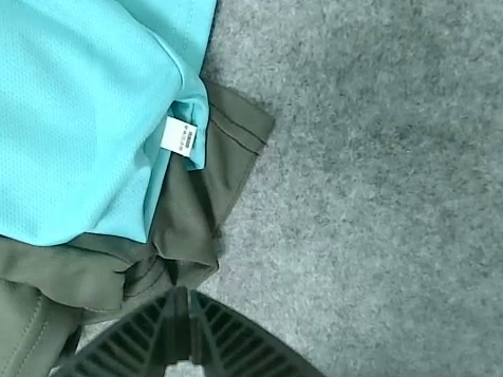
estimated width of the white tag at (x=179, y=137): 1.3 centimetres
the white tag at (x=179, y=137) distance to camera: 19.3 centimetres
